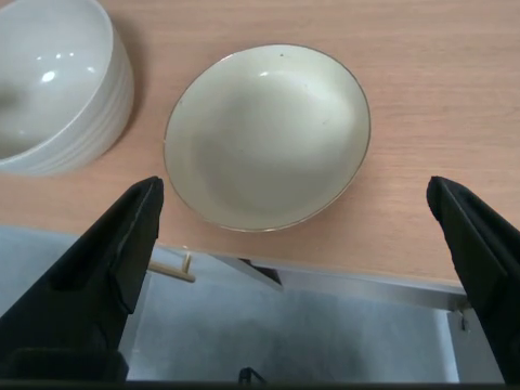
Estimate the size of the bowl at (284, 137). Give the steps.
Real size ≈ 15.8 cm
Opposite edges: (165, 137), (369, 137)
Apparent size = 369 - 165 = 204 px
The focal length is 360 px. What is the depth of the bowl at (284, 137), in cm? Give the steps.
Distance from the camera = focal length · real size / apparent size = 360 · 15.8 / 204 = 27.9 cm
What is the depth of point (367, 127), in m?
0.249
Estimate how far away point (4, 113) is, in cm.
31.9
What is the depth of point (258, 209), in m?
0.259
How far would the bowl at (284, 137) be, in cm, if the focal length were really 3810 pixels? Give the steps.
Distance from the camera = focal length · real size / apparent size = 3810 · 15.8 / 204 = 295.1 cm
